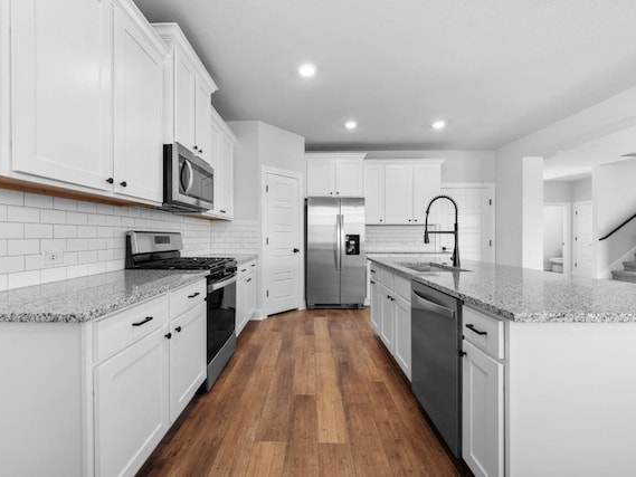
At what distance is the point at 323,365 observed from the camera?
280 cm

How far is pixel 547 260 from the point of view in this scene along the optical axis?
9878 millimetres

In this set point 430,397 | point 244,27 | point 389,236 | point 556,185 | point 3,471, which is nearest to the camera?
point 3,471

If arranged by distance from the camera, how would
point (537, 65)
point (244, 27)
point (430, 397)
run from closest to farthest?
point (430, 397), point (244, 27), point (537, 65)

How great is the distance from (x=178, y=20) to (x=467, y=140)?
4.53m

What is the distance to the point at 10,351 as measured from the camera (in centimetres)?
103

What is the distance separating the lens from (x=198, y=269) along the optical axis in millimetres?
2176

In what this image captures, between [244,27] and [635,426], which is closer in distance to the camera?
[635,426]

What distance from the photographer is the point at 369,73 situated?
10.3 feet

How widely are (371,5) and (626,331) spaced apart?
2.24 meters

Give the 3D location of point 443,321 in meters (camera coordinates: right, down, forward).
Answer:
(0.61, 0.41, 1.66)

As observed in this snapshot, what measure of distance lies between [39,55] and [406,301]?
2.28m

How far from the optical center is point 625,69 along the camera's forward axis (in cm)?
315

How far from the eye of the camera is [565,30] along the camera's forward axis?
2.54 m

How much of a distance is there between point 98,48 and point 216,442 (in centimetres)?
204

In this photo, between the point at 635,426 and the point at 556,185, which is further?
the point at 556,185

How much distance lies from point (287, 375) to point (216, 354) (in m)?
0.59

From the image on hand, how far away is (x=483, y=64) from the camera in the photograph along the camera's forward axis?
9.85 ft

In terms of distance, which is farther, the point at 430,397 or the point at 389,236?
the point at 389,236

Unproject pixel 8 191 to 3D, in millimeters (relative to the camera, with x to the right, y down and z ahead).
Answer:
(-1369, -207, 1410)

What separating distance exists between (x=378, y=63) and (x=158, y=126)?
197cm

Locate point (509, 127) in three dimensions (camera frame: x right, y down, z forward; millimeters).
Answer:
(2674, -1555, 4768)

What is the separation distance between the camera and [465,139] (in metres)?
5.29
